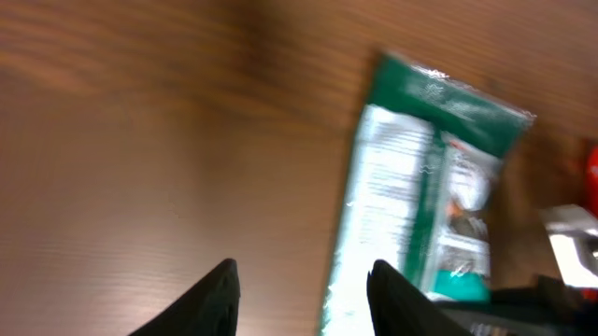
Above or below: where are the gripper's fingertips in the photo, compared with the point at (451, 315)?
above
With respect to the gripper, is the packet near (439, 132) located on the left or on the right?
right
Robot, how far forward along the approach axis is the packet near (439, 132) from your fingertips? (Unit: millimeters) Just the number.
174
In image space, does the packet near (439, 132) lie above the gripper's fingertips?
yes
